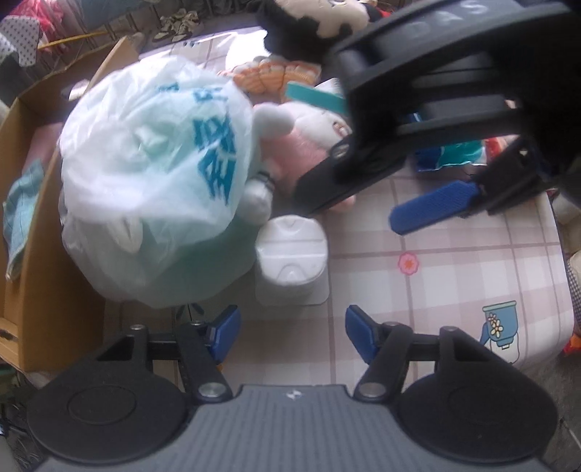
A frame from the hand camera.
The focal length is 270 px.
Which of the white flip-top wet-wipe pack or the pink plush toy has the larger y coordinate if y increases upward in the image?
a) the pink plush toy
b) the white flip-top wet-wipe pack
a)
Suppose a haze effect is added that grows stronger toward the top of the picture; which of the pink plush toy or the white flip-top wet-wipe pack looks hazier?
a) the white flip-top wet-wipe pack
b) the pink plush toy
b)
